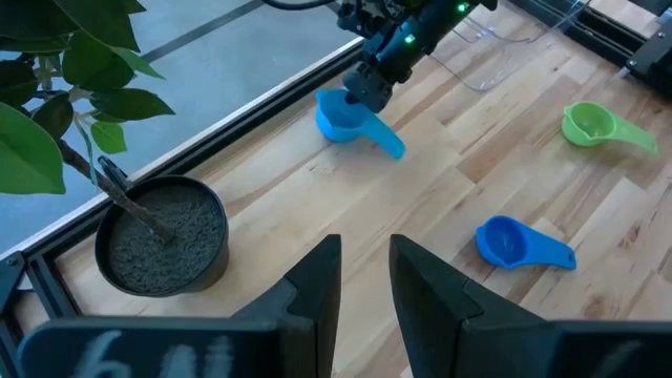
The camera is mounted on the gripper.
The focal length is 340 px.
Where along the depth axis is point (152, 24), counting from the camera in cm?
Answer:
181.7
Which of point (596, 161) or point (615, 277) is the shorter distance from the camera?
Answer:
point (615, 277)
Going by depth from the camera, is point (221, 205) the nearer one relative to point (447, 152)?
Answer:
yep
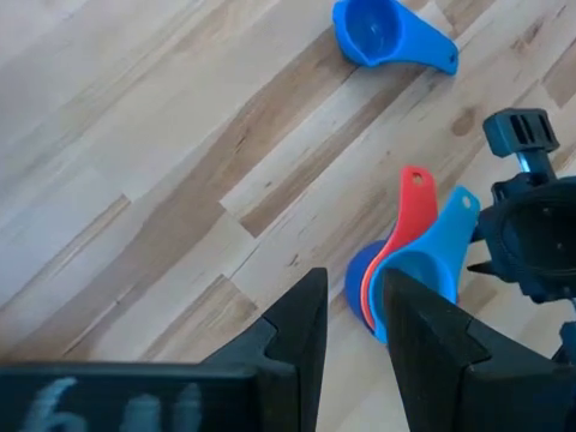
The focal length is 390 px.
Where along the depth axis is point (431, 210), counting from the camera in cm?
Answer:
29.9
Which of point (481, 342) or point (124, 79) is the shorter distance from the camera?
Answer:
point (481, 342)
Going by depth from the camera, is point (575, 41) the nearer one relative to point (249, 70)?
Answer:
nope
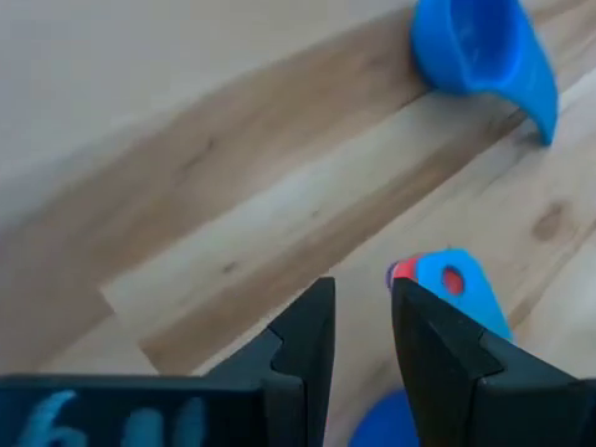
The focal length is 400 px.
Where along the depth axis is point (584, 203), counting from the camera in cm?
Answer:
25.6
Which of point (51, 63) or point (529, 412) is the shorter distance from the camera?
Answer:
point (529, 412)
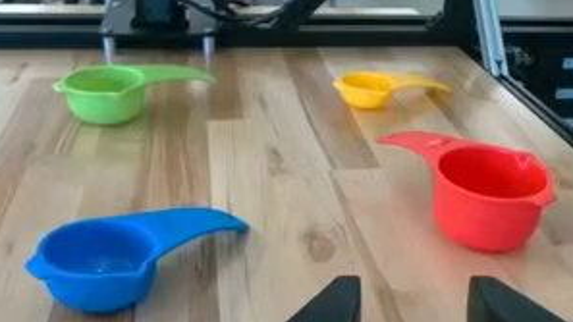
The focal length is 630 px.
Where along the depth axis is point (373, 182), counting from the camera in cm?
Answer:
47.5
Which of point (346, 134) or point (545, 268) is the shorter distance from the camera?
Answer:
point (545, 268)
